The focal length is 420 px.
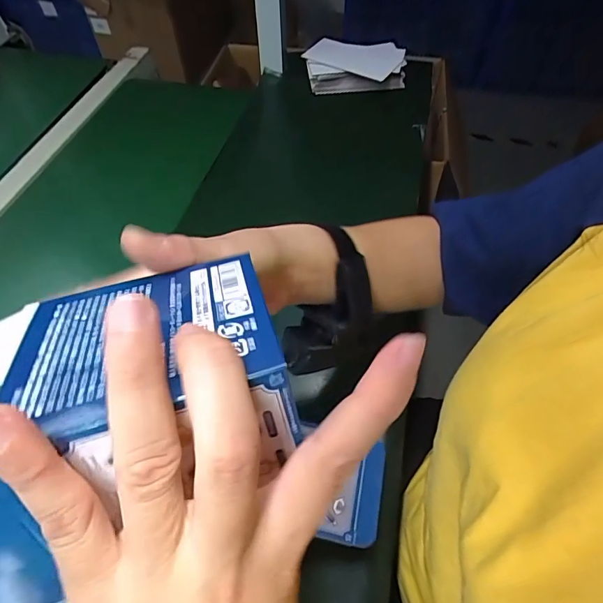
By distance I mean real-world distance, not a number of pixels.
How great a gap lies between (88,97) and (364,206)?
1.804 feet

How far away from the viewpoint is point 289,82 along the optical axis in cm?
73.7

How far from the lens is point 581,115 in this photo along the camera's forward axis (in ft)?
6.76

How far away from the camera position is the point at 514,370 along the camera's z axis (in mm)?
240

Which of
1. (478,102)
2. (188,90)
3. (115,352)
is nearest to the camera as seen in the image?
(115,352)

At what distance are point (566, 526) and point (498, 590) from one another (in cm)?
4.5

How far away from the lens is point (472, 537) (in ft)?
0.75

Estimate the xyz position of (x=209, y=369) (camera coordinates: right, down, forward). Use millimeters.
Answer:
(-25, 19, 118)

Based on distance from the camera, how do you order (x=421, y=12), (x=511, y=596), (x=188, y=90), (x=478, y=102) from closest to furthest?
(x=511, y=596) → (x=188, y=90) → (x=421, y=12) → (x=478, y=102)

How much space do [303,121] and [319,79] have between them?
0.249 feet

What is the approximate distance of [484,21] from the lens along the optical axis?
163.8cm

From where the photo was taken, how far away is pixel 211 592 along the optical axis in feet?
0.38

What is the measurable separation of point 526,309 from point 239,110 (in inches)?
27.34

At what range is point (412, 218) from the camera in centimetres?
37.0

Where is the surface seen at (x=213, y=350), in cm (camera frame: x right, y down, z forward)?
(-2.5, 1.4, 12.1)

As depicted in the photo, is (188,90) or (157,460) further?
(188,90)

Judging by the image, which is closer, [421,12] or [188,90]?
[188,90]

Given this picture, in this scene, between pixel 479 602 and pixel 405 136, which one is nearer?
pixel 479 602

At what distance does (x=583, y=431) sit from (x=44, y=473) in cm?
22.6

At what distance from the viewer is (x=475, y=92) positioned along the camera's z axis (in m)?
1.85

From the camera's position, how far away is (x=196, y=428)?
11.2cm

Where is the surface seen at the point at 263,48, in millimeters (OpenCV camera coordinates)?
(-113, -755, 1265)

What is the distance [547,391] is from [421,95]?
688 mm
